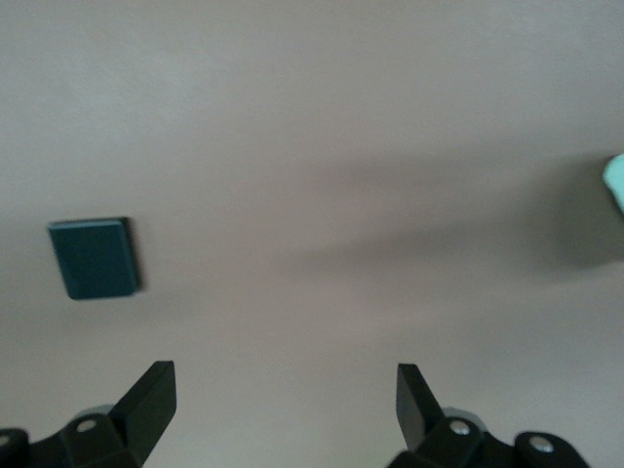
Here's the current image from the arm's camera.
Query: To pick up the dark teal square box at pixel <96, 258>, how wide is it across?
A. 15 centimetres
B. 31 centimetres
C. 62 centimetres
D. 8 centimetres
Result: D.
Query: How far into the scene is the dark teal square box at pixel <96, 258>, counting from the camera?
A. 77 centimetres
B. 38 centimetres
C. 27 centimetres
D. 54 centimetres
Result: B.
